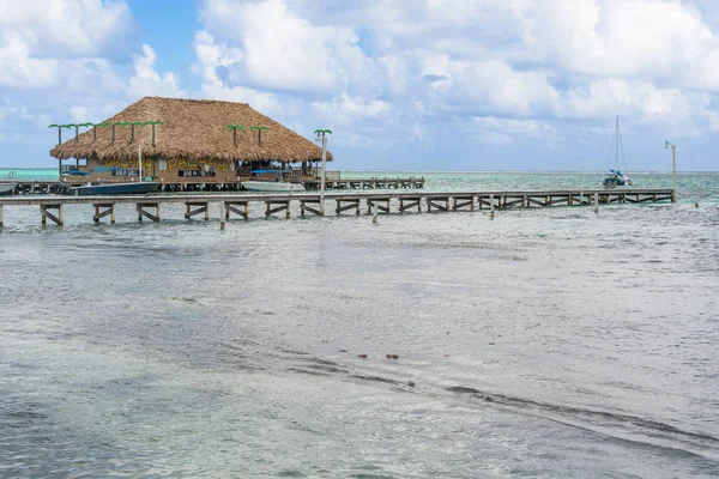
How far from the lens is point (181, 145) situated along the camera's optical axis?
64.4 meters

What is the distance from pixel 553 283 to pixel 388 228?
18.1 meters

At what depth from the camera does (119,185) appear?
54.5 metres

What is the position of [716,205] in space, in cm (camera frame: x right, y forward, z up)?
(2788, 6309, 267)

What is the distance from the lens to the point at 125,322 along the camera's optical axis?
13.3 meters

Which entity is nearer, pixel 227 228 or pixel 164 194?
pixel 227 228

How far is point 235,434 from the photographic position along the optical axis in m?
7.64

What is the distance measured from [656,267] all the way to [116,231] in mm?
21288

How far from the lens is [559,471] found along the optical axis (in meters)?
6.72

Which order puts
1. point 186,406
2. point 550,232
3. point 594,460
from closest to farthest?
point 594,460
point 186,406
point 550,232

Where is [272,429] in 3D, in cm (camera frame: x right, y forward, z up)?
(-84, 780, -184)

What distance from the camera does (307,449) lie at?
7254 millimetres

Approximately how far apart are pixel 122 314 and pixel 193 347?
326cm

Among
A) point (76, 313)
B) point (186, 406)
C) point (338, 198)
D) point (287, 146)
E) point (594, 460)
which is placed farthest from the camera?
point (287, 146)

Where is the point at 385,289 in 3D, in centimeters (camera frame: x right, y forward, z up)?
(55, 1733, -107)

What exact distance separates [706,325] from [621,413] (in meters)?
5.79

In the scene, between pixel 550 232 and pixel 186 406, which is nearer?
pixel 186 406

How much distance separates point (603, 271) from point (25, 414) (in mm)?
15966

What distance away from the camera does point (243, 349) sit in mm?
11289

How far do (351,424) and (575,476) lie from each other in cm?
227

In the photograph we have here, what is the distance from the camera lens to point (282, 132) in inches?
2985

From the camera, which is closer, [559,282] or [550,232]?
[559,282]

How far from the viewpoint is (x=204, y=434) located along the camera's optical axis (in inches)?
301
